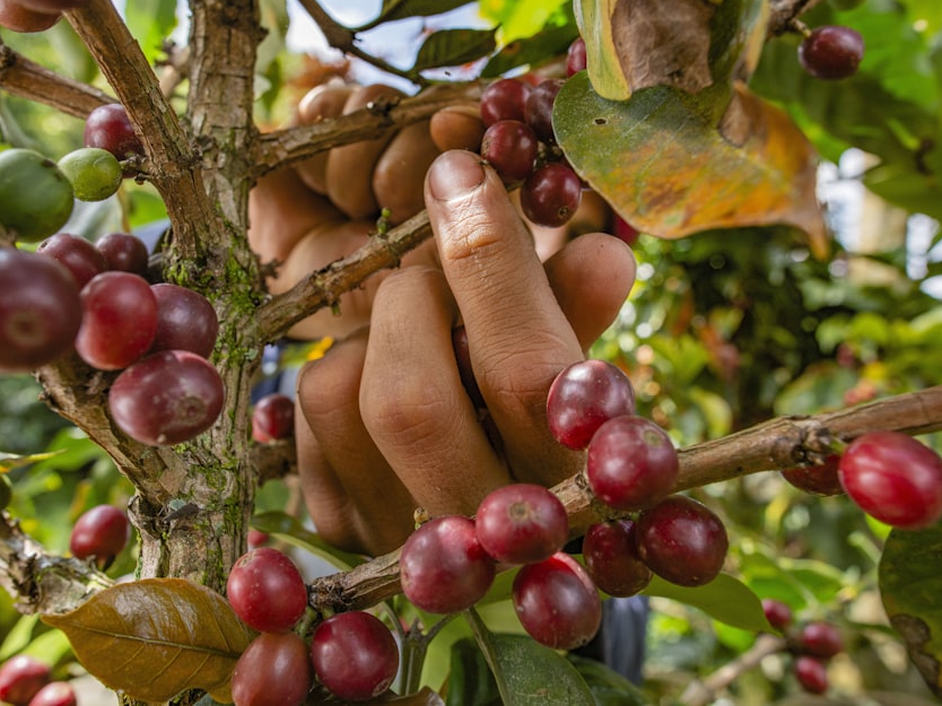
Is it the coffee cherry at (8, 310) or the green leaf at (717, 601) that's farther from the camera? I think the green leaf.
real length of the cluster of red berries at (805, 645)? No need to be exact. I'd guess 4cm.
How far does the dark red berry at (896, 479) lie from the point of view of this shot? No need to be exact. I'd estimate 11cm.
